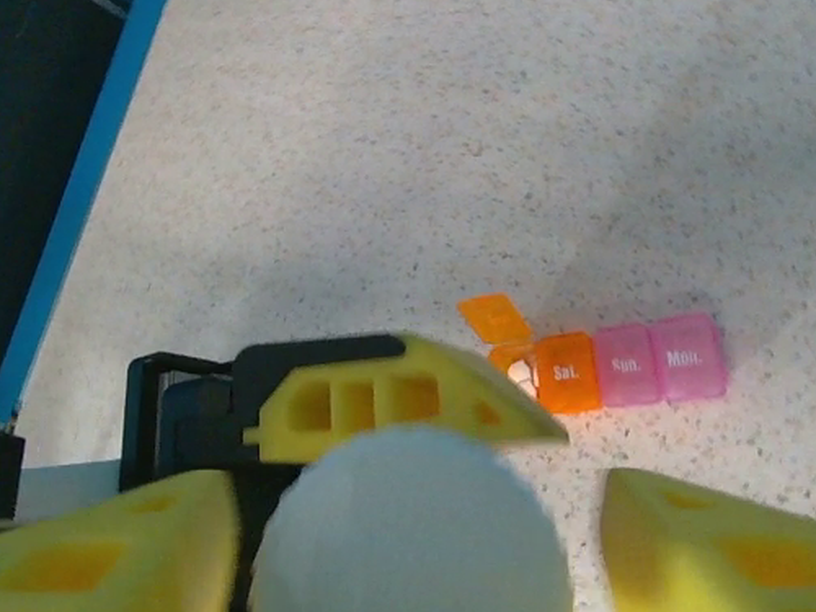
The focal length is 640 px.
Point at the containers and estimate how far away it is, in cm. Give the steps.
Location: (625, 363)
Edge pixels: (492, 350), (727, 371)
Apparent size = sqrt((727 - 492)^2 + (371 - 350)^2) = 236 px
True size: about 11.6 cm
Distance from the camera = focal length * true size / apparent size = 640 * 11.6 / 236 = 31.5 cm
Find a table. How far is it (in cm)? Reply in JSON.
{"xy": [534, 64], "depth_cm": 40.8}
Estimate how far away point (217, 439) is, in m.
0.139
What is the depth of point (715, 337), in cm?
29.5
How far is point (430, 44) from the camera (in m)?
0.459
